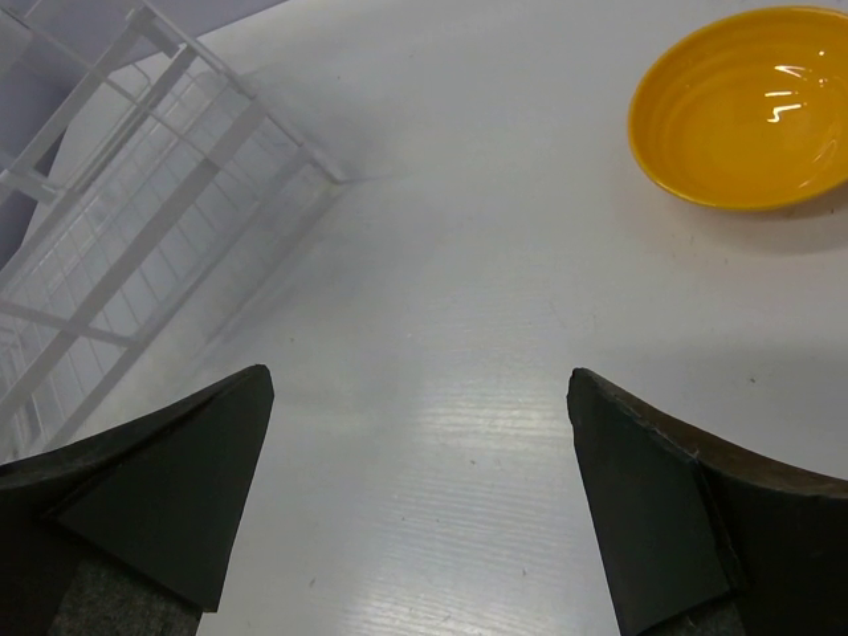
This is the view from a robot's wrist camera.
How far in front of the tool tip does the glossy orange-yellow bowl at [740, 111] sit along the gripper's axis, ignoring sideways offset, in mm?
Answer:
Still 212 millimeters.
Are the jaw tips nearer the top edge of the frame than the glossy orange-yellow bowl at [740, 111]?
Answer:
No.
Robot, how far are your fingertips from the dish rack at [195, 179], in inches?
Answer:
It measures 12.0 inches.
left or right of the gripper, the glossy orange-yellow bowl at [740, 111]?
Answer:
For the glossy orange-yellow bowl at [740, 111], it's right.
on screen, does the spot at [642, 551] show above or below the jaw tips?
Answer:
The spot at [642, 551] appears below the jaw tips in the picture.
